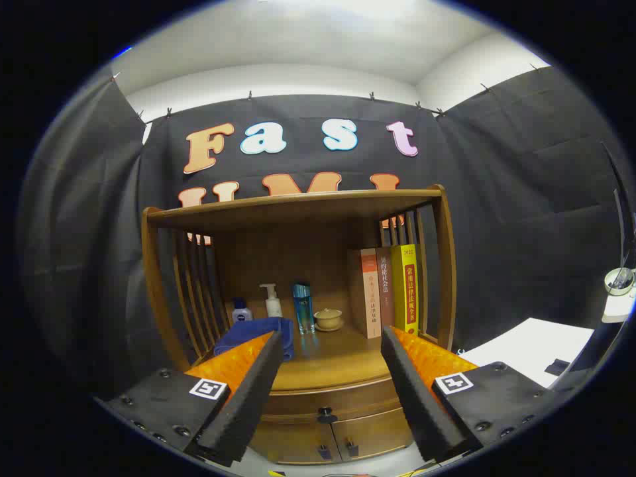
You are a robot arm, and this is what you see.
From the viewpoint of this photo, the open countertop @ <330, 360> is 42.8 cm away.
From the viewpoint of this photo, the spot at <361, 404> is 34.5 cm away.
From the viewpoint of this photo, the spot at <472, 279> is 99.5 cm away.
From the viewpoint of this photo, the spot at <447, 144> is 109.4 cm away.
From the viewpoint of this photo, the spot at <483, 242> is 101.6 cm away.
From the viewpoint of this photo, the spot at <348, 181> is 95.7 cm away.
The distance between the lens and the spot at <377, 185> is 94.9 cm.
